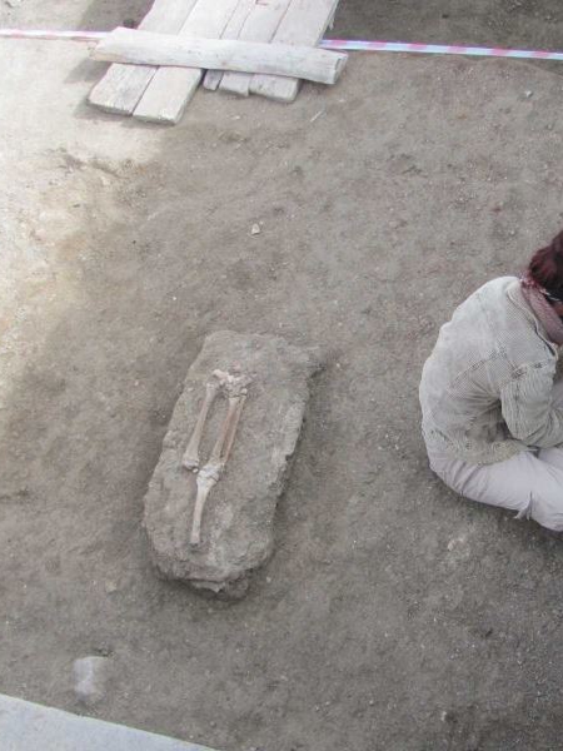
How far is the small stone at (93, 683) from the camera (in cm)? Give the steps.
Endpoints: (90, 655), (90, 705)
Real span ≈ 23.1 cm
Span in the image = 705 - 655 = 50 px
Focal length ≈ 770 px
Distance from the camera = focal length × real span / span in the image = 770 × 23.1 / 50 = 355.7 cm
